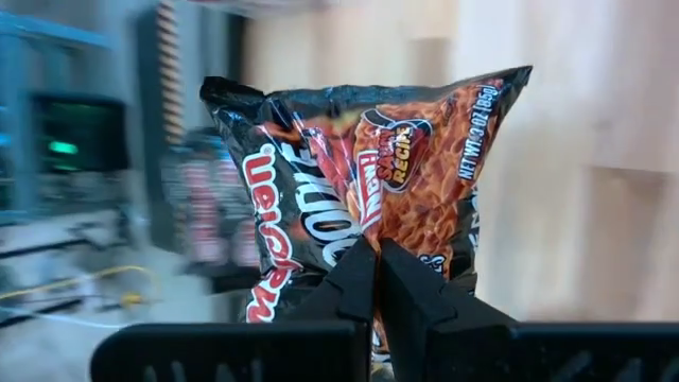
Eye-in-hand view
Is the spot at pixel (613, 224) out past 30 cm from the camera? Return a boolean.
False
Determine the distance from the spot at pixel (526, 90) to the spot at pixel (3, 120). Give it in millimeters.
2881 mm.
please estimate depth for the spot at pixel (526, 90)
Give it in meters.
0.225 m.
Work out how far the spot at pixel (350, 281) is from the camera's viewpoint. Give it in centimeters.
7.5 cm.
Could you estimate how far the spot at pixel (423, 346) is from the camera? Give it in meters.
0.063 m.
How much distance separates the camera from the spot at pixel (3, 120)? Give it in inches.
81.4 in.
